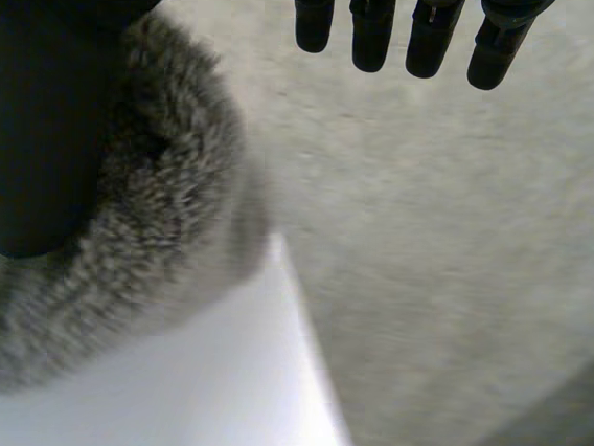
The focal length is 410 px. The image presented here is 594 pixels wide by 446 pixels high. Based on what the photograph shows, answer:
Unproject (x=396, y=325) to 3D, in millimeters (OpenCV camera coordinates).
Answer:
(173, 177, 719)

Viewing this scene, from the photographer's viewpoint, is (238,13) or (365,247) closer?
(238,13)

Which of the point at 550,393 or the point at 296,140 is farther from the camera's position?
the point at 550,393

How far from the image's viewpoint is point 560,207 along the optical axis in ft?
2.176

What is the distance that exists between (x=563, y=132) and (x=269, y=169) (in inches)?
17.10

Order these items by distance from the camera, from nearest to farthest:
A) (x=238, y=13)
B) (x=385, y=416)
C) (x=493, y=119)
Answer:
(x=238, y=13) < (x=493, y=119) < (x=385, y=416)

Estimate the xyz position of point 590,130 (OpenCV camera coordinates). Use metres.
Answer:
(0.435, -0.137, 0.605)

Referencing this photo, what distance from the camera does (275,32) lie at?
0.467 m

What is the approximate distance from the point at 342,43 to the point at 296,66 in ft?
0.200

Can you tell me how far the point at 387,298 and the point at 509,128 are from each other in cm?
32.0

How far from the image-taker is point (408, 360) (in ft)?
2.513

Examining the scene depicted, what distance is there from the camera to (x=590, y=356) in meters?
0.864

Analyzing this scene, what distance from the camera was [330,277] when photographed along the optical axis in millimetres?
648

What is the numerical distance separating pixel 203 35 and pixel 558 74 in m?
0.472

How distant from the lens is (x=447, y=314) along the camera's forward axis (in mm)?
728

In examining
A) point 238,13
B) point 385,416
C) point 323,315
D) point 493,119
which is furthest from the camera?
point 385,416

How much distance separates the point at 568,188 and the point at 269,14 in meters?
0.531

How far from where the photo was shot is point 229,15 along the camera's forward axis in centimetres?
45.0

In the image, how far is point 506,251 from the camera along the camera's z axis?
686 millimetres

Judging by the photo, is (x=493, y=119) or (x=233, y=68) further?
(x=493, y=119)

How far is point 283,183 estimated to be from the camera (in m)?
0.558

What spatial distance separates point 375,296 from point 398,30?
401mm

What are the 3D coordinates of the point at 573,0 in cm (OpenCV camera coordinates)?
(34.7, -27.9, 50.9)
